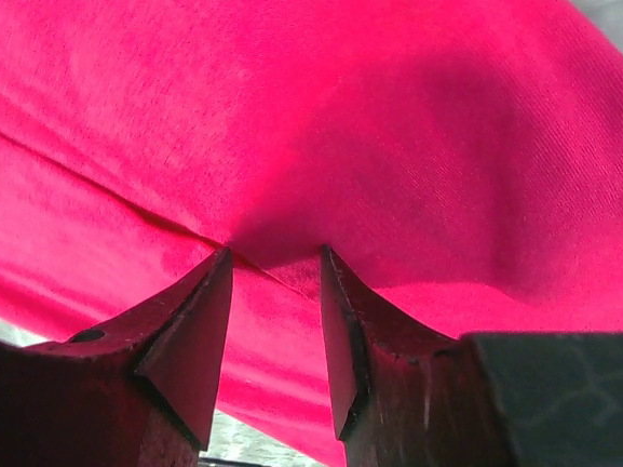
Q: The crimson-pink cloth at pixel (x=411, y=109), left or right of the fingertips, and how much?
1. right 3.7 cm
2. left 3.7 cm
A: 1.
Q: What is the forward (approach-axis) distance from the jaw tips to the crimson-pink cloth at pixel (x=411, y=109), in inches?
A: 0.4 in
